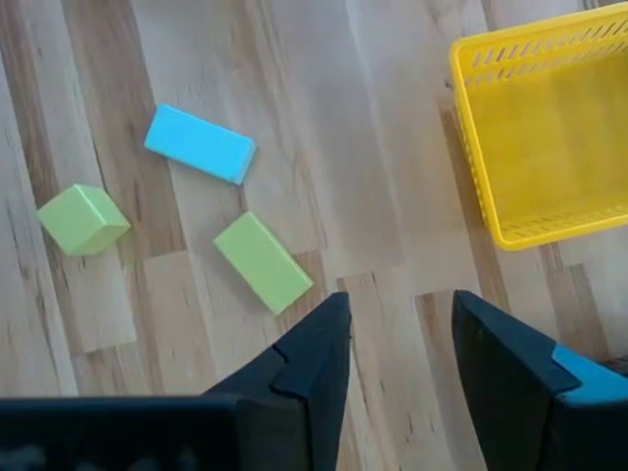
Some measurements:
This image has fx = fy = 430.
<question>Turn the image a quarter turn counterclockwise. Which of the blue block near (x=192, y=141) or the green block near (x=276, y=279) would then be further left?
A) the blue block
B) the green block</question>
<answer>A)</answer>
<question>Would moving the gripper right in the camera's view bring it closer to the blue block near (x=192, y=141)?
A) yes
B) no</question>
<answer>B)</answer>
